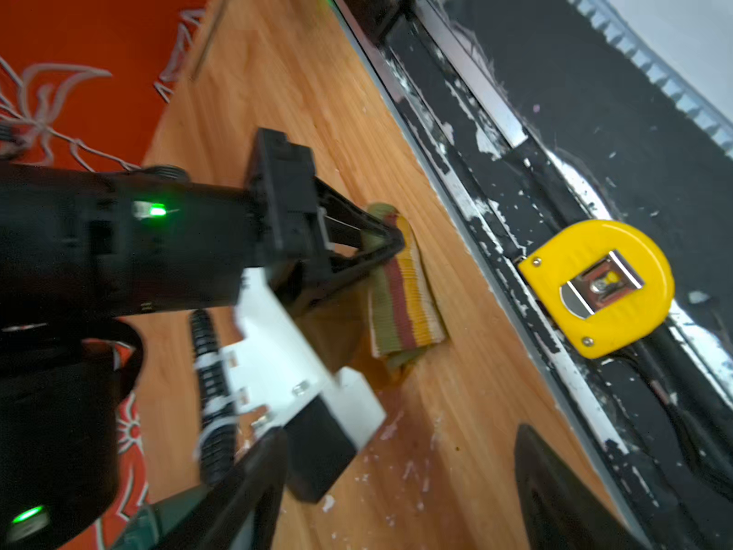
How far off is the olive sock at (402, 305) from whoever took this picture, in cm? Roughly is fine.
19 centimetres
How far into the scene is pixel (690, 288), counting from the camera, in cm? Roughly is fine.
13 centimetres
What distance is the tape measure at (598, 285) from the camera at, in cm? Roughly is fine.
14 centimetres
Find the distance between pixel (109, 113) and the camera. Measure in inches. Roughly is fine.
24 inches
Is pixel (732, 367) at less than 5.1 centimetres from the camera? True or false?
False
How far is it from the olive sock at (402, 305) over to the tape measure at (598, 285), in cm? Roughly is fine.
10 centimetres
